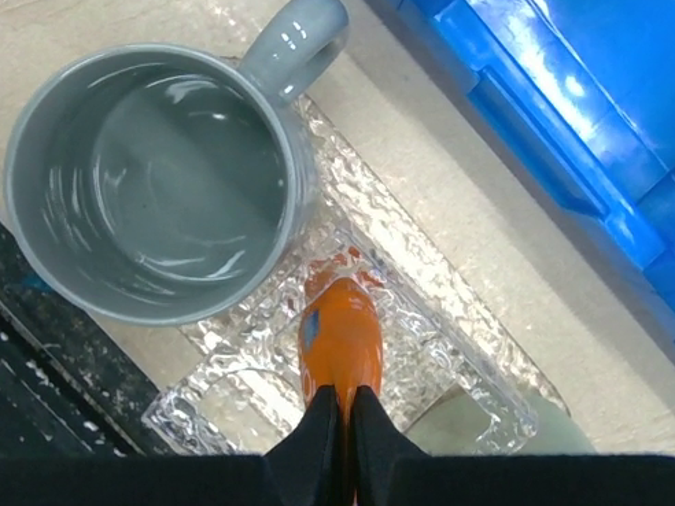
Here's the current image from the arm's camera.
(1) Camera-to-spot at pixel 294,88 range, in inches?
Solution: around 8.1 inches
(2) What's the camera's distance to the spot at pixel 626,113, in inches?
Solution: around 10.7 inches
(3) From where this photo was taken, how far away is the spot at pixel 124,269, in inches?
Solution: around 9.1 inches
